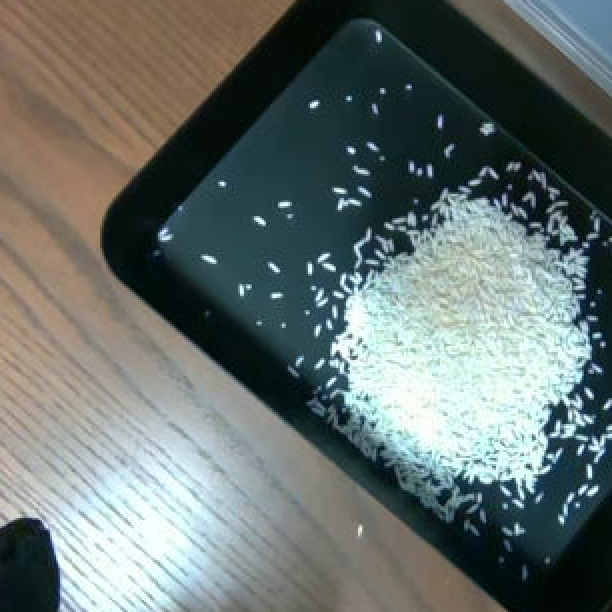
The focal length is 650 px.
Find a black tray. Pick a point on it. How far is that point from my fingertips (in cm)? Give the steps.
Where the fingertips would meet: at (333, 551), depth ≈ 9.5 cm
Black tray: at (367, 31), depth ≈ 32.2 cm
Ahead = object depth - fingertip depth = 32.2 - 9.5 = 22.7 cm
Right of the fingertips ≈ 1.4 cm
Down from the fingertips ≈ -17.8 cm
Straight-line distance = sqrt(ahead^2 + right^2 + down^2) = sqrt(22.7^2 + 1.4^2 + (-17.8)^2) = 28.9 cm
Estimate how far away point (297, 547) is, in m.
0.306
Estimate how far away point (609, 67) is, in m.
0.325
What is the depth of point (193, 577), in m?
0.303
